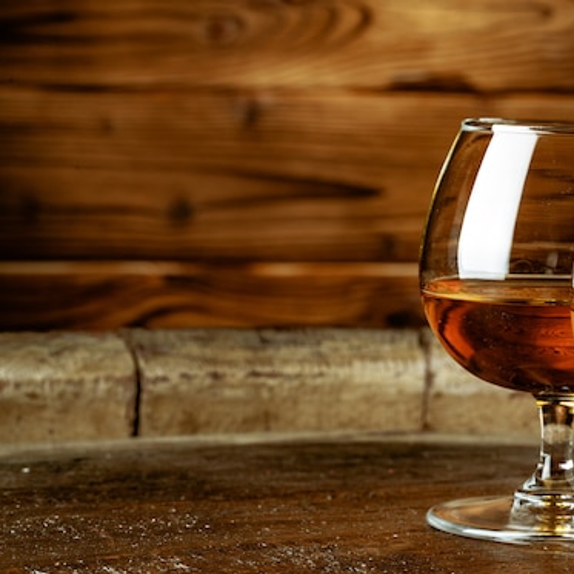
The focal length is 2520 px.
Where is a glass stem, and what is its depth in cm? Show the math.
Location: (556, 476)
Opposite edges: (554, 531), (556, 393)
Size in the image = √((556 − 554)² + (531 − 393)²) = 138 px
Physical size ≈ 4.3 cm
Distance from the camera = focal length × physical size ÷ size in the image = 2520 × 4.3 ÷ 138 = 78.5 cm
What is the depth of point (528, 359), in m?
0.766
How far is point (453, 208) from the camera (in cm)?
77.2
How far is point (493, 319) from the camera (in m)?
0.762
